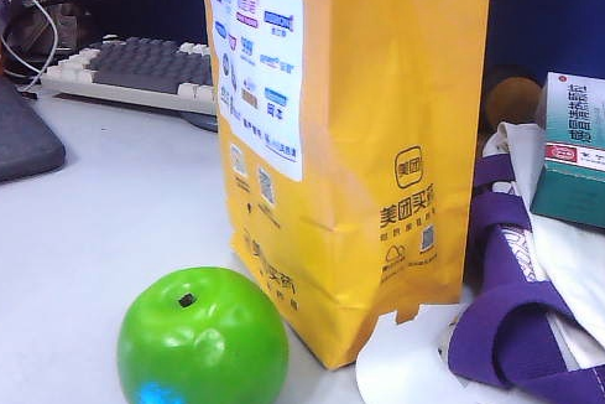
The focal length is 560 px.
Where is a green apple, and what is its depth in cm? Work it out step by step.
Location: (203, 350)
Edge pixels: (118, 355), (287, 355)
Span in pixels = 287 − 118 = 169 px
Real span ≈ 7.9 cm
Distance from the camera = focal length × real span ÷ span in pixels = 560 × 7.9 ÷ 169 = 26.2 cm
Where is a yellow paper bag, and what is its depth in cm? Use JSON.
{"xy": [345, 30], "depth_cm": 23.2}
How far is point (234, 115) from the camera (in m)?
0.328
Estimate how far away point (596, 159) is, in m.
0.348
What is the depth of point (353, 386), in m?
0.313
